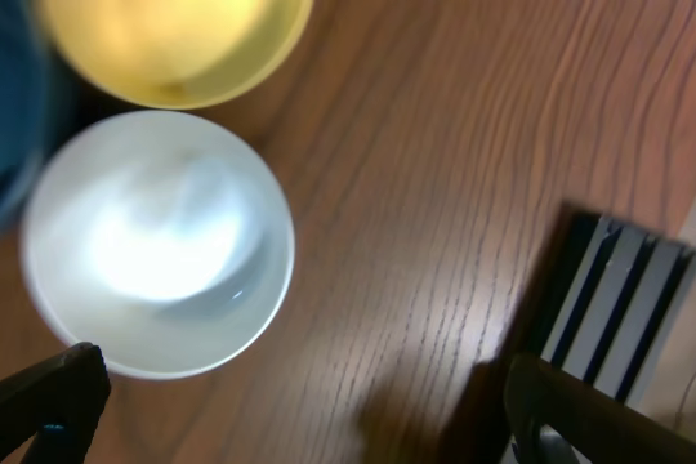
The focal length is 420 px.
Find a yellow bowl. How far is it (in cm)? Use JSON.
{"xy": [177, 53], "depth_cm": 22.3}
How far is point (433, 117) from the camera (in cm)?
22.7
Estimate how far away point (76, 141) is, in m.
0.182
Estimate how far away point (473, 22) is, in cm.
22.3
